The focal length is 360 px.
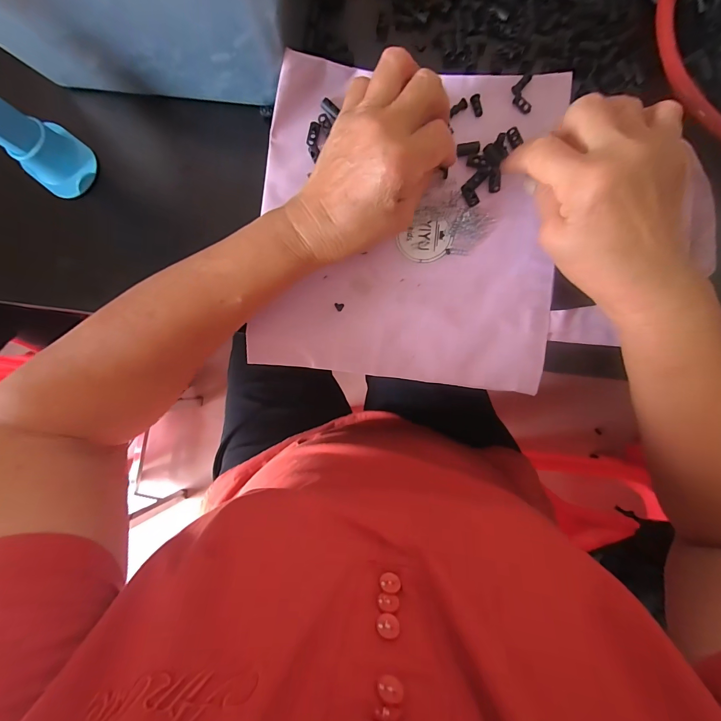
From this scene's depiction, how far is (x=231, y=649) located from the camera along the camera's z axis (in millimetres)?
169

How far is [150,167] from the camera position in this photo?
40.8 centimetres

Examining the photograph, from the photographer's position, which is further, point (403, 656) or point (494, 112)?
point (494, 112)

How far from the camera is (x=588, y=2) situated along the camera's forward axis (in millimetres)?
290

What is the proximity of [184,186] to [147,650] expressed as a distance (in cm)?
45.5

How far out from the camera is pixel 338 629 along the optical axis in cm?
18.1

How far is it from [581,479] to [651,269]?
952 millimetres

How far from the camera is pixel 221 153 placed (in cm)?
43.1

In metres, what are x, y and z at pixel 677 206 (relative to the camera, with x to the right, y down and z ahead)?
(0.188, -0.091, 0.211)

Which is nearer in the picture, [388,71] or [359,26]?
[388,71]

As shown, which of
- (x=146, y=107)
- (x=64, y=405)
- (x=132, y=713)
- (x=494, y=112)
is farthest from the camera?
(x=146, y=107)

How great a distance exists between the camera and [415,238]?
300 millimetres

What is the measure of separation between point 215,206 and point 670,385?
0.499 meters

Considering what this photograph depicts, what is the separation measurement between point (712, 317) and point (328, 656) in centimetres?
28.4

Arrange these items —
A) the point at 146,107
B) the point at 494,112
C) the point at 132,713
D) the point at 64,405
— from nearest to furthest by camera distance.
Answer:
the point at 132,713 → the point at 64,405 → the point at 494,112 → the point at 146,107

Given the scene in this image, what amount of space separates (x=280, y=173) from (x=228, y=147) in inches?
6.98

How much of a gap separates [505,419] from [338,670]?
3.467 feet

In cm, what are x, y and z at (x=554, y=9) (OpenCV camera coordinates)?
(16.0, -29.0, 29.3)

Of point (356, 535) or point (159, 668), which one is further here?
point (356, 535)

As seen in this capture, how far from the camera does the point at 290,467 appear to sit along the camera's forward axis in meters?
0.338

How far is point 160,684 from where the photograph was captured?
0.486 feet

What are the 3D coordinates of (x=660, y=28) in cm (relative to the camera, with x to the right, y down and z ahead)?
(22.6, -25.0, 26.8)

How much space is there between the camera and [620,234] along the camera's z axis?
8.14 inches
